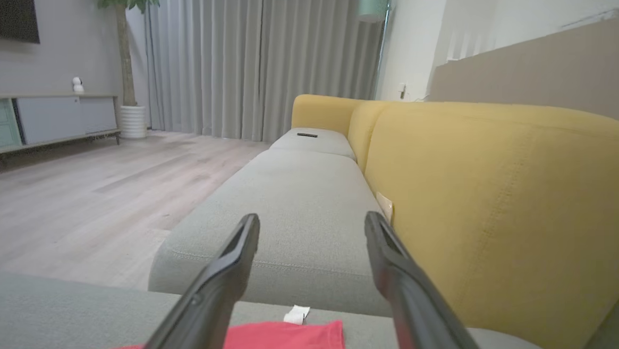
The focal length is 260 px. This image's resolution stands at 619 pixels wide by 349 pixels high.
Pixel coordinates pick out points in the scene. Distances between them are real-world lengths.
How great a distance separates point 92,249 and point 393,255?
131.2cm

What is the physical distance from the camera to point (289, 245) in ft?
1.780

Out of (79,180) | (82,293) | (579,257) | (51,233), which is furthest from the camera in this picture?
(79,180)

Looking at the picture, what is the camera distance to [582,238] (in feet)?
1.225

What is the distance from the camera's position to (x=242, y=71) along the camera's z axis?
3522 mm

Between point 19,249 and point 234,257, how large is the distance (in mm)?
1439

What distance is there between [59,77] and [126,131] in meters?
0.738

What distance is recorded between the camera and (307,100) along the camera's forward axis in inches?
109.29

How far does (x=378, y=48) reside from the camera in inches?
132.07

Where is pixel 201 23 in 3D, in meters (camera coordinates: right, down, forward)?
(-1.352, -1.874, 3.405)

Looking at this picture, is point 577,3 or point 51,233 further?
point 51,233

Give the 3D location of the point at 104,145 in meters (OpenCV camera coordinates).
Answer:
(-2.074, -0.295, 2.639)

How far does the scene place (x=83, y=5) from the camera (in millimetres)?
2556

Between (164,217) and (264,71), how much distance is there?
267.8 centimetres

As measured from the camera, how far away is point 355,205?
2.574 ft

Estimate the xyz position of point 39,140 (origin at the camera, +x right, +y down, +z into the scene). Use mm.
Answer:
(-1989, -258, 1869)

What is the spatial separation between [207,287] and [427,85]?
177.8 centimetres

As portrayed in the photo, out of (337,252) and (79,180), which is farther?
(79,180)

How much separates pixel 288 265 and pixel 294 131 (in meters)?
1.853

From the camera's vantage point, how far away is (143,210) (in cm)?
136.5

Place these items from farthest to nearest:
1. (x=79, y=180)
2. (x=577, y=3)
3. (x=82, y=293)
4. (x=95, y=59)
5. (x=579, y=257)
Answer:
(x=95, y=59)
(x=79, y=180)
(x=577, y=3)
(x=579, y=257)
(x=82, y=293)

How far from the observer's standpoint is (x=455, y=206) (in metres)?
0.476

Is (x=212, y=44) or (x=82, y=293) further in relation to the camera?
(x=212, y=44)
